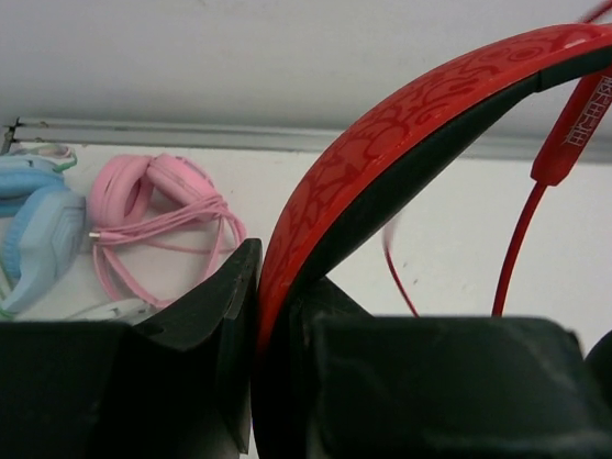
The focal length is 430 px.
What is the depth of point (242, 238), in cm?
54.4
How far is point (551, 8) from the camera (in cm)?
54.4
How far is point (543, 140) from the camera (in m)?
0.752
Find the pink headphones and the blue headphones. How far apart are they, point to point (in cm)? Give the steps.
Pink headphones: at (125, 185), depth ≈ 50.2 cm
Blue headphones: at (20, 187), depth ≈ 48.8 cm
Difference in the image plane ≈ 11.7 cm
Depth difference = 50.2 − 48.8 = 1.4 cm
Distance = √(difference in the image plane² + depth difference²) = √(11.7² + 1.4²) = 11.8 cm
